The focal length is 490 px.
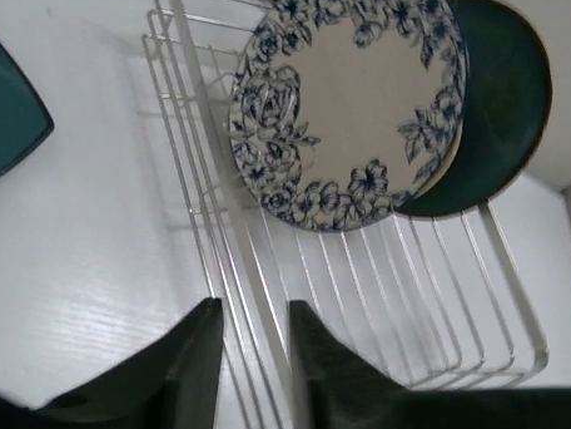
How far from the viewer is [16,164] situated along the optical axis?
13.77 inches

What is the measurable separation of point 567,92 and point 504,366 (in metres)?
0.426

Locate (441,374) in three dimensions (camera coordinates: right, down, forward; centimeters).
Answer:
(16.8, 17.2, 51.9)

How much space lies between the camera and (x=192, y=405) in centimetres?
9.3

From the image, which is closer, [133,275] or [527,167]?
[133,275]

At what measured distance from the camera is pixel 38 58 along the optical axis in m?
0.398

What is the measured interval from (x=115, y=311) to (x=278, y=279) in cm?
15.4

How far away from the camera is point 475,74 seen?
0.463 metres

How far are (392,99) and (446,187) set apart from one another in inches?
4.98

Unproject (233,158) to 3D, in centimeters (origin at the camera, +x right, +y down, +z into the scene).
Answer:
(-4.8, -5.1, 45.8)

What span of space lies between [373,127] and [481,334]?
0.347 m

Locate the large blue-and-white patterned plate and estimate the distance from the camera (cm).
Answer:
[344, 78], 41.3 cm

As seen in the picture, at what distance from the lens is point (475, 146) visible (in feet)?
1.510

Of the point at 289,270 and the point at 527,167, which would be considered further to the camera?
the point at 527,167

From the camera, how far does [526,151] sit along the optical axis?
43.0 centimetres

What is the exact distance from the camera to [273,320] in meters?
0.300

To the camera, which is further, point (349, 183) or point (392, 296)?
point (392, 296)

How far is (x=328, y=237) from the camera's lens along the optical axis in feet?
1.681
